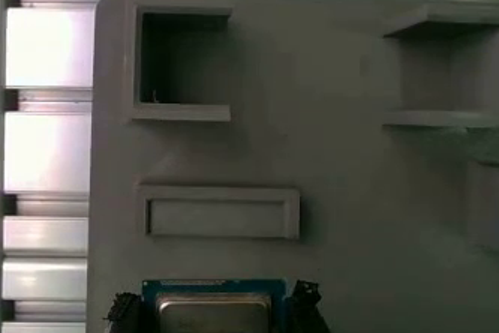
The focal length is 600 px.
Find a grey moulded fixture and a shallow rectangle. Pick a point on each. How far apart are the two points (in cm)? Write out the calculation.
Grey moulded fixture: pixel (460, 53), depth: about 21.6 cm
Shallow rectangle: pixel (234, 212), depth: about 21.2 cm
Offset across the image: about 10.1 cm
Depth offset = 21.6 - 21.2 = 0.4 cm
Total distance = sqrt(offset across the image^2 + depth offset^2) = sqrt(10.1^2 + 0.4^2) = 10.1 cm
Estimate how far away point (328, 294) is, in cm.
22.0
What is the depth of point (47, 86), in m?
0.229
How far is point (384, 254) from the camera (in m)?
0.221
